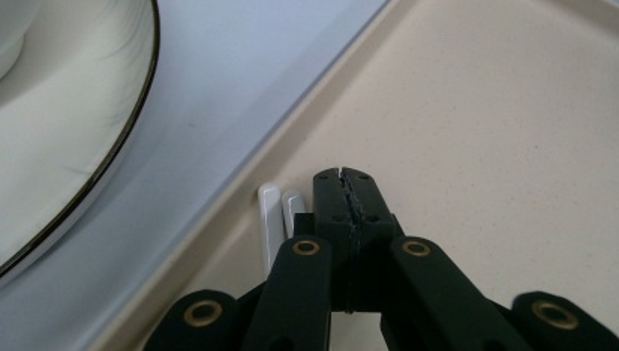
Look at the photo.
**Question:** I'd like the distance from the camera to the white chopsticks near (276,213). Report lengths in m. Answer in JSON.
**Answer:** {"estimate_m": 0.113}

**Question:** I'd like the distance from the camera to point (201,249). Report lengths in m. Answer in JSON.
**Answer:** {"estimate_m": 0.102}

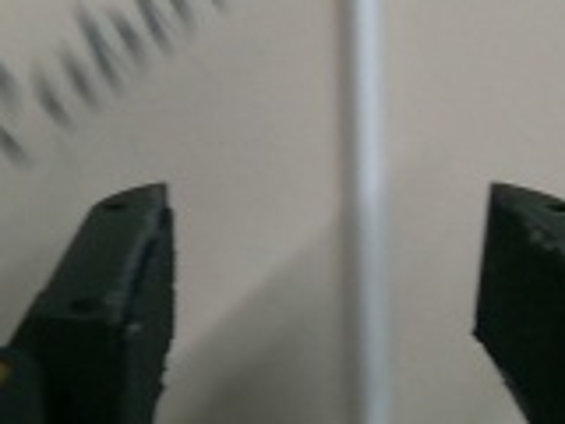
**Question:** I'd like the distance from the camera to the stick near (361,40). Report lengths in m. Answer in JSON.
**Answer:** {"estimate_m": 0.166}

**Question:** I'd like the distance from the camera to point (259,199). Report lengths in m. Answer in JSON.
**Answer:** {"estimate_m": 0.148}

